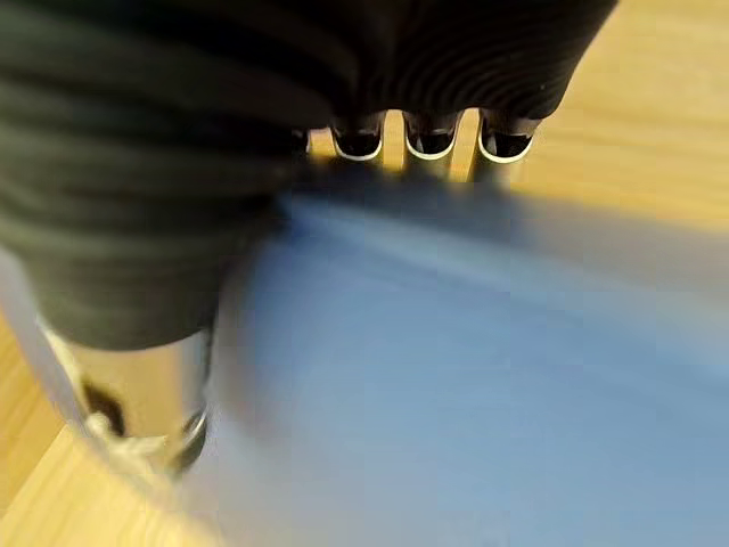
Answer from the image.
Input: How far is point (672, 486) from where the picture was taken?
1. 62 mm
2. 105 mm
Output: 1. 62 mm
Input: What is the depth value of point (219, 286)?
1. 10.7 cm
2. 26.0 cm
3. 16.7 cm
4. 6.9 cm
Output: 4. 6.9 cm
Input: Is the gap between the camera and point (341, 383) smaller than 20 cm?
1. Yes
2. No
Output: 1. Yes
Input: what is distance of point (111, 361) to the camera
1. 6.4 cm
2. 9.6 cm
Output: 1. 6.4 cm
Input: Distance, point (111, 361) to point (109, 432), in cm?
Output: 2.2 cm
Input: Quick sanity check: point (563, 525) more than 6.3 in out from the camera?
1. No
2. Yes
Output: 1. No
